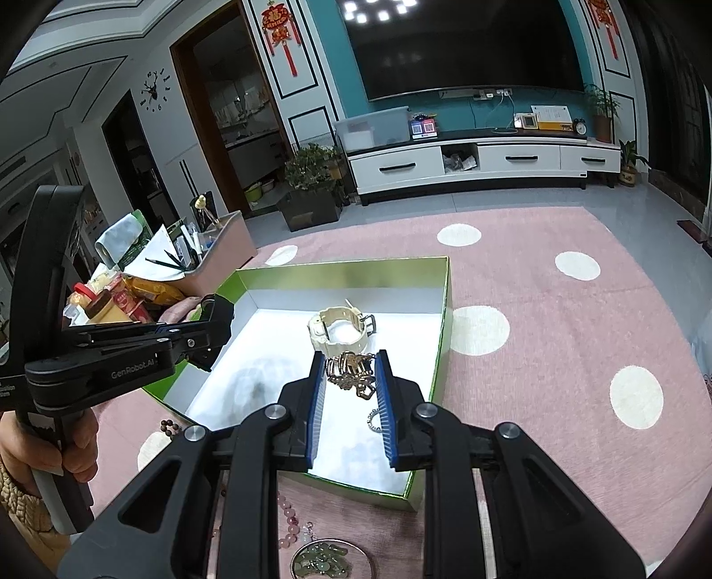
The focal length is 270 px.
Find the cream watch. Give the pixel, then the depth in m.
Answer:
(340, 329), 0.309 m

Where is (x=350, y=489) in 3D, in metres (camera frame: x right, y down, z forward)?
(-0.001, 0.100, 0.111)

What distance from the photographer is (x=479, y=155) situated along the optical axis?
1432mm

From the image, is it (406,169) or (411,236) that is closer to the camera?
(411,236)

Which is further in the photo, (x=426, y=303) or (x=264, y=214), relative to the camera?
(x=264, y=214)

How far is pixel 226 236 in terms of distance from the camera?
49.1 cm

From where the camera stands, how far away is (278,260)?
505 mm

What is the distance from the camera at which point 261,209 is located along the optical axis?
2.673 m

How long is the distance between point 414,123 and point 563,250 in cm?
157.7

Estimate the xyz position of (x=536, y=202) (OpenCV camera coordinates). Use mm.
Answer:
(1109, -522, 1316)

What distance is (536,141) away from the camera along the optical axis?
49.08 inches

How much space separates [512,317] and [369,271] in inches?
6.32

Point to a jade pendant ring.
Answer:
(327, 564)

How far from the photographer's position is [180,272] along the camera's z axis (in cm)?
44.2

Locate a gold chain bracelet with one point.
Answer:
(351, 372)

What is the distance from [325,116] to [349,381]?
2109mm

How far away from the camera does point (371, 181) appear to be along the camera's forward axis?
67.47 inches

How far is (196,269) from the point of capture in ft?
1.419

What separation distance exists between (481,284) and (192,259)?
1.633 ft
